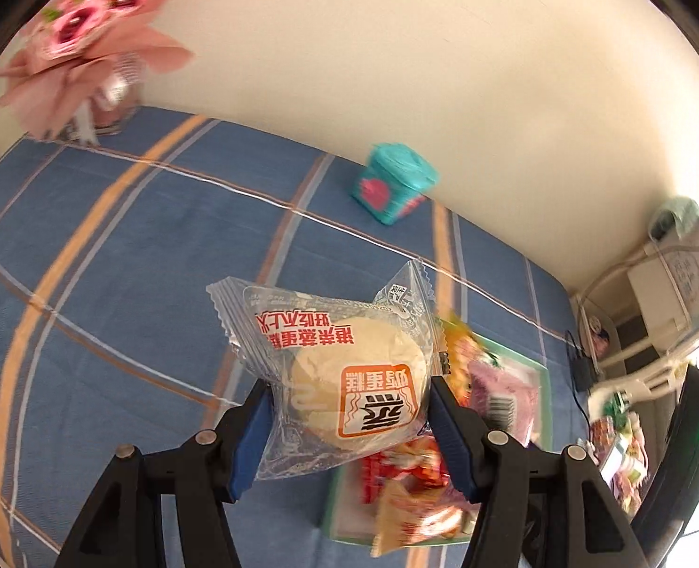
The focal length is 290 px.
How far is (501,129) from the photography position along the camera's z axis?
14.79 inches

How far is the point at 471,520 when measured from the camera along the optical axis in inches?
8.31

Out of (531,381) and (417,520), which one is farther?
(531,381)

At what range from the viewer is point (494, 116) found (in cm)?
36.4

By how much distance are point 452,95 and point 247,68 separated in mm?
324

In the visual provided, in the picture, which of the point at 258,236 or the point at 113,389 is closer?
the point at 113,389

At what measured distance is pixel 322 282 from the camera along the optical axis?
0.298 m

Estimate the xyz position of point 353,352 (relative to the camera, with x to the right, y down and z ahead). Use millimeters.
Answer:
(1, 21, 87)

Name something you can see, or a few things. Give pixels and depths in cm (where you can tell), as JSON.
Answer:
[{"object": "pink flower bouquet", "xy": [82, 44]}, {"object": "blue checked tablecloth", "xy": [115, 266], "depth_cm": 21.7}, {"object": "clear-wrapped round cake", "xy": [350, 385]}, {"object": "green-rimmed tray", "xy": [544, 392], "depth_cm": 32.5}]

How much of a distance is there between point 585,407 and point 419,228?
1.597 feet

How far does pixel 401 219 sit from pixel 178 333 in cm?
32.2

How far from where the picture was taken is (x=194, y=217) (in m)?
0.278

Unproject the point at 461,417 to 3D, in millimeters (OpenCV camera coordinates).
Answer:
(34, 40, 77)

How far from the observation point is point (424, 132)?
41.2 cm

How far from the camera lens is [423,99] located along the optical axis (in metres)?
0.371

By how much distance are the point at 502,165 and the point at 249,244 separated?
428 mm

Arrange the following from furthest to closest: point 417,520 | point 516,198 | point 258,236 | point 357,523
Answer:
point 516,198 → point 258,236 → point 357,523 → point 417,520

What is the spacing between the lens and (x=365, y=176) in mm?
362
